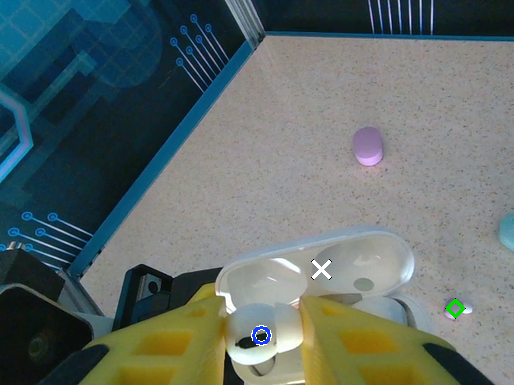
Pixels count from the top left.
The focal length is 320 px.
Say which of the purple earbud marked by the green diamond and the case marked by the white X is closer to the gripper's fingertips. The case.
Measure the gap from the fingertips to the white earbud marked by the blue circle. 1.3 centimeters.
